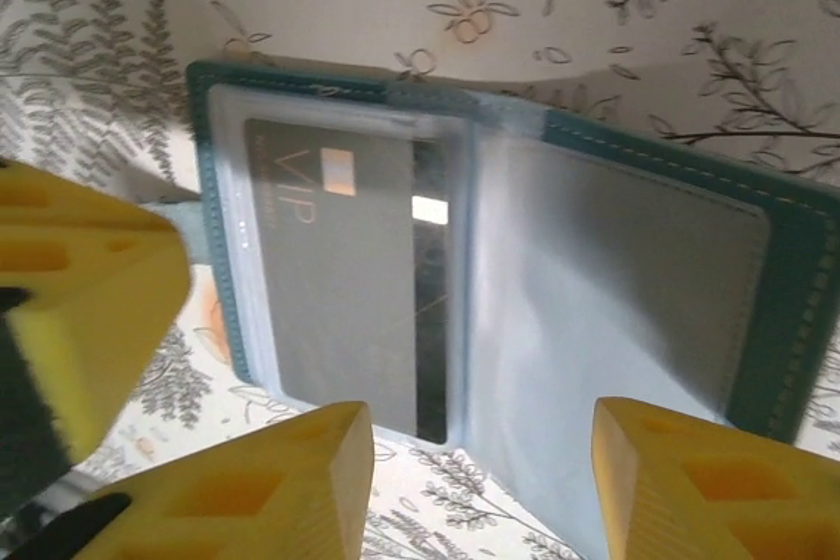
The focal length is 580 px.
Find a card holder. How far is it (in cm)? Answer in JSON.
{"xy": [506, 261], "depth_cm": 13.0}
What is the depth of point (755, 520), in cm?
5.8
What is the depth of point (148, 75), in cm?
16.0
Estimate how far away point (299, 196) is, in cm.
14.3
